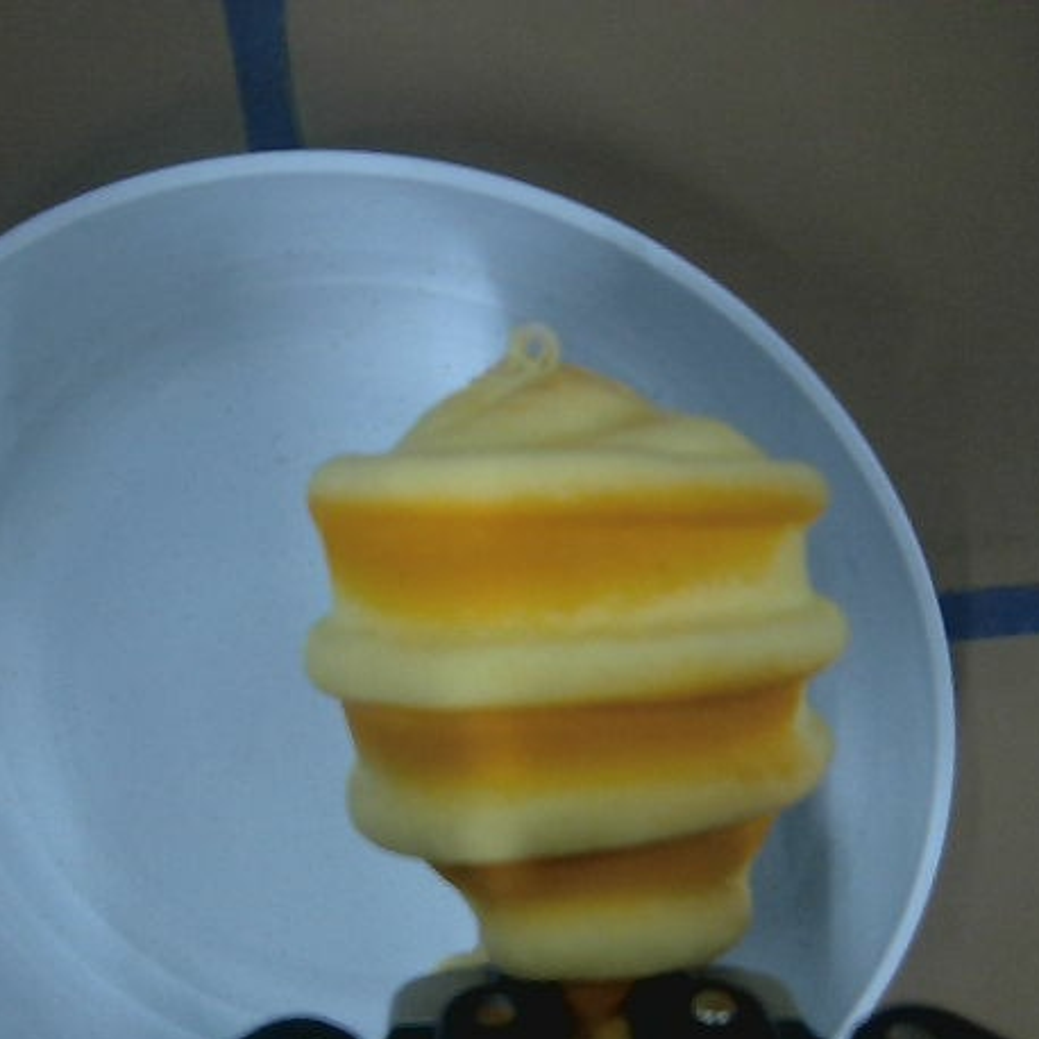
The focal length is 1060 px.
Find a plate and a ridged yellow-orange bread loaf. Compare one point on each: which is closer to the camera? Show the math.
Plate: pixel (60, 754), depth ≈ 20.6 cm
Ridged yellow-orange bread loaf: pixel (577, 634), depth ≈ 10.3 cm
Compare the depths: 10.3 < 20.6
Answer: ridged yellow-orange bread loaf
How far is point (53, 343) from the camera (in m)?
0.173
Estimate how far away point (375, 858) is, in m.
0.211
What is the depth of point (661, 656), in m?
0.102
